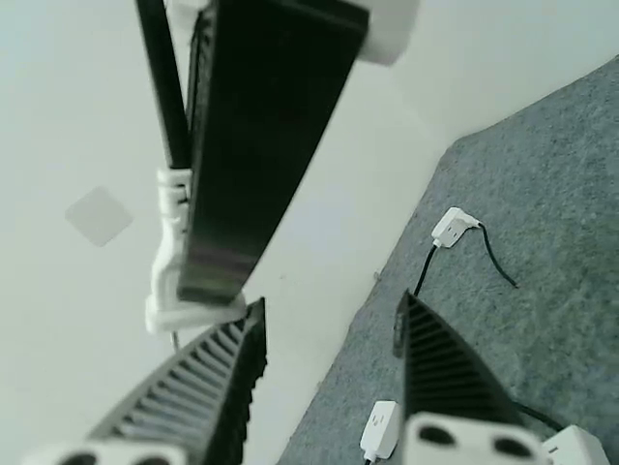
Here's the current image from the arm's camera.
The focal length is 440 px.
For this image, determine the depth of the spot at x=456, y=358. -> 0.097m
What's the distance from my viewpoint to the spot at x=149, y=339? -> 0.511m
Estimate how far from the lens the spot at x=503, y=259 is. -> 0.492m
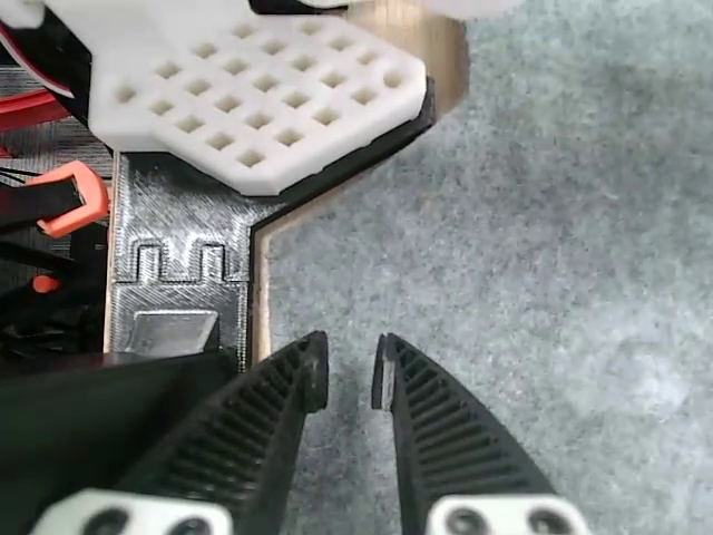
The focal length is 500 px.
For this image, determine the depth of the spot at x=559, y=405. -> 0.163m
What's the distance from my viewpoint to the spot at x=690, y=137? -> 0.176m
Estimate how far from the lens the spot at x=189, y=211 is. -> 0.153m
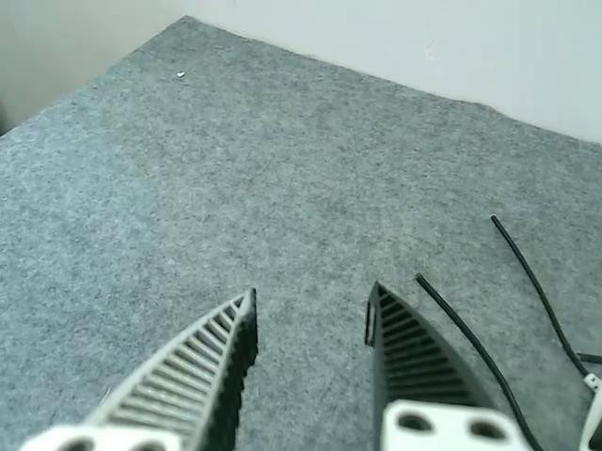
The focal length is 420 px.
For this image, determine the depth of the spot at x=528, y=186. -> 0.361m
What's the distance from my viewpoint to the spot at x=255, y=170? -> 0.372m
Estimate how far from the lens the spot at x=590, y=186 is. -> 0.361m
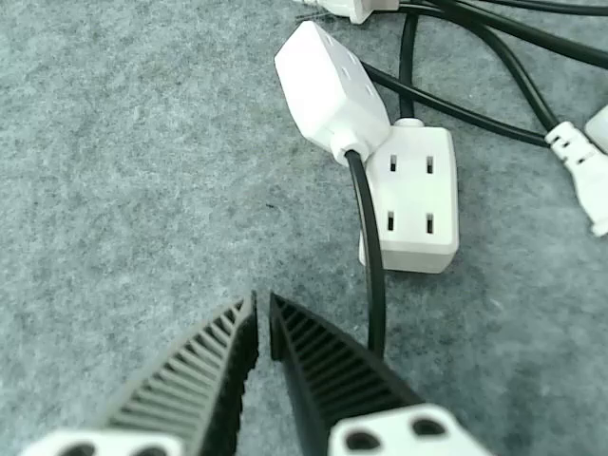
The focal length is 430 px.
For this image, determine the depth of the spot at x=95, y=57. -> 0.194m
What's the distance from my viewpoint to the spot at x=112, y=268? -> 0.164m
Estimate how far from the lens the spot at x=351, y=28 is. -> 0.183m
